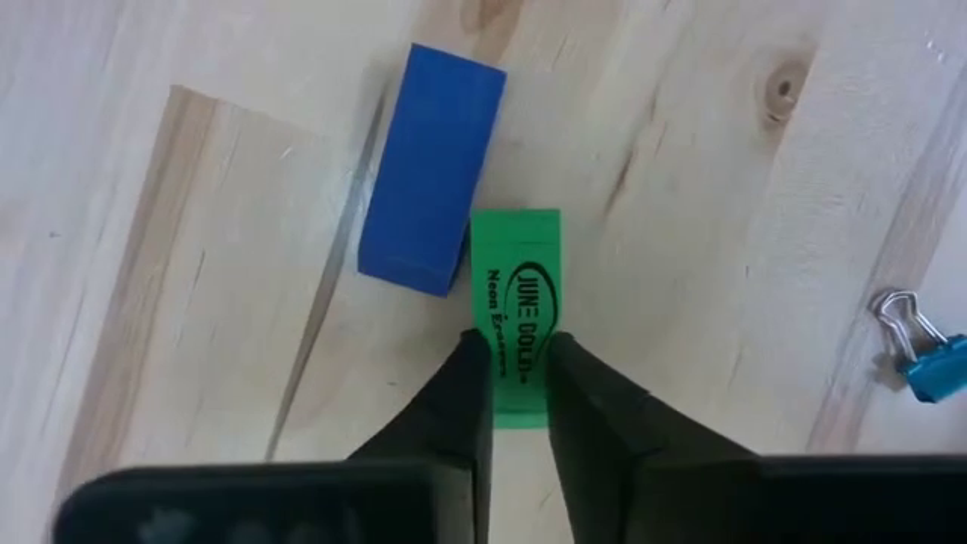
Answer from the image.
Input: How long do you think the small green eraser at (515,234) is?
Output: 4.5 centimeters
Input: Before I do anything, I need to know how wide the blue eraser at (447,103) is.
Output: 1.9 centimeters
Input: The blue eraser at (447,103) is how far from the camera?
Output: 9.5 centimeters
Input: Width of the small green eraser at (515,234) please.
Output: 1.7 centimeters
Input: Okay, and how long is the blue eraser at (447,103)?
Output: 4.6 centimeters
